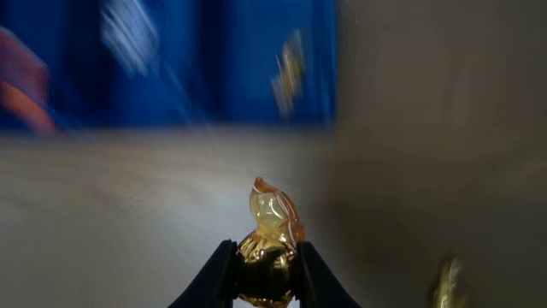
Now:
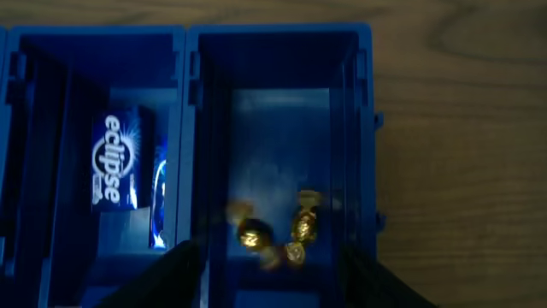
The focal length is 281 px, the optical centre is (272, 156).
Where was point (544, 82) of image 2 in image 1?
out of view
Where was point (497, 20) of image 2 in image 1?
out of view
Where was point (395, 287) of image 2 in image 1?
on the gripper
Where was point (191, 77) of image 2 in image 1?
out of view
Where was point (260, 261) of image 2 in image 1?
moved
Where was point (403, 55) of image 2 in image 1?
out of view
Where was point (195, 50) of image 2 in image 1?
out of view
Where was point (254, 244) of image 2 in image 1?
moved
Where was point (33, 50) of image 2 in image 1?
out of view
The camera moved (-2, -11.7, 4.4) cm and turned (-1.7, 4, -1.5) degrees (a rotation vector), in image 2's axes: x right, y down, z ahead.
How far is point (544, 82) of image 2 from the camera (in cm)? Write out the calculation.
Match in image 1: out of view, so can't triangulate
Depth ≈ 22.7 cm
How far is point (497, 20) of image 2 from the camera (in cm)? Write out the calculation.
Match in image 1: out of view, so can't triangulate
Depth ≈ 23.4 cm
